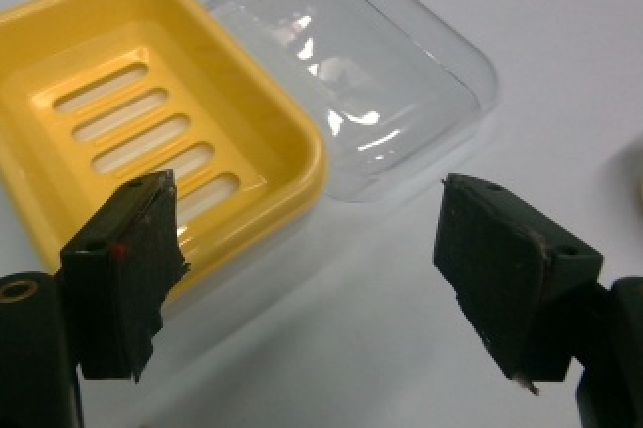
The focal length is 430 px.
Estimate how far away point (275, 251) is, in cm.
16.1
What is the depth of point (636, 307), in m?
0.061
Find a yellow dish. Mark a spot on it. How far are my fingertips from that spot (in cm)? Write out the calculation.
Where the fingertips would meet: pixel (308, 214), depth ≈ 11.2 cm
Yellow dish: pixel (112, 92), depth ≈ 18.2 cm
Ahead = object depth - fingertip depth = 18.2 - 11.2 = 7.0 cm
Right of the fingertips ≈ -7.6 cm
Down from the fingertips ≈ -4.7 cm
Distance = √(ahead² + right² + down²) = √(7.0² + (-7.6)² + (-4.7)²) = 11.4 cm
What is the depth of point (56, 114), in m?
0.172
